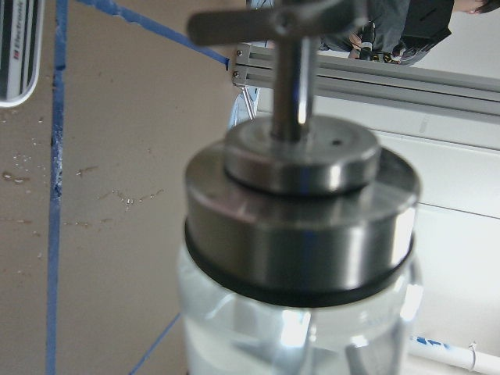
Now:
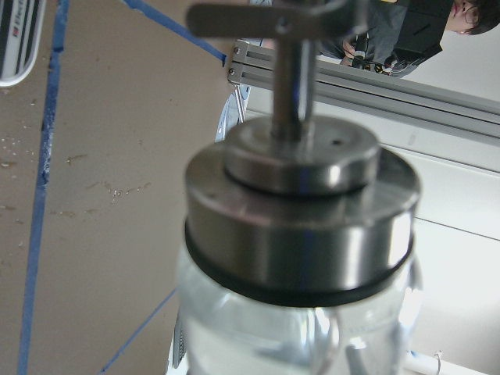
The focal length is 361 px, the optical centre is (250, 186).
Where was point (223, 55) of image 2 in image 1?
[226, 59]
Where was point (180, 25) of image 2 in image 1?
[180, 33]
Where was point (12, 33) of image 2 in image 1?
[14, 56]
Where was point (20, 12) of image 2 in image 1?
[19, 36]
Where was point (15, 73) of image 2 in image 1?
[19, 93]
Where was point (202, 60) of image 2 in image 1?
[205, 66]
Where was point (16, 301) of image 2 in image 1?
[39, 310]
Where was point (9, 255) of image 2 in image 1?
[29, 267]
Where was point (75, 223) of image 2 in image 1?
[91, 233]
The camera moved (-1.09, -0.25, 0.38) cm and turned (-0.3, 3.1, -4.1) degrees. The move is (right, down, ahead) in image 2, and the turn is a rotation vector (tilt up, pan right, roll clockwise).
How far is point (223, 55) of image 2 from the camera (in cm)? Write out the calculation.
In image 1: (226, 59)
Lens distortion: small
Without the rotation = (226, 59) rotated by (0.3, -3.1, 4.1) degrees = (216, 54)
Disparity in x = 216 − 223 = -7 px, too small to triangulate
Depth by eye ≈ 54.0 cm
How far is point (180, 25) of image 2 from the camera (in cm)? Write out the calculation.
In image 1: (180, 33)
Lens distortion: small
Without the rotation = (180, 33) rotated by (0.3, -3.1, 4.1) degrees = (171, 24)
Disparity in x = 171 − 180 = -9 px, too small to triangulate
Depth by eye ≈ 37.9 cm
